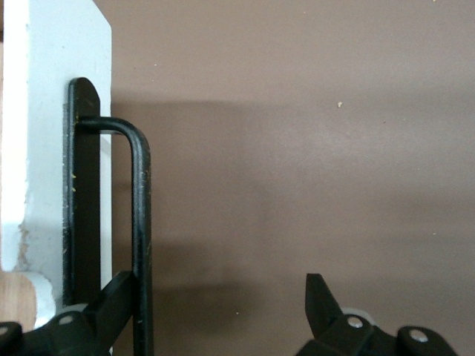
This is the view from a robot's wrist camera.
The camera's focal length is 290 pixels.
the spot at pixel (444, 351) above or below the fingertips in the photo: Below.
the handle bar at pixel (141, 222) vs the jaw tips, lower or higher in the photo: Higher.
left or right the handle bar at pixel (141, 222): Left.
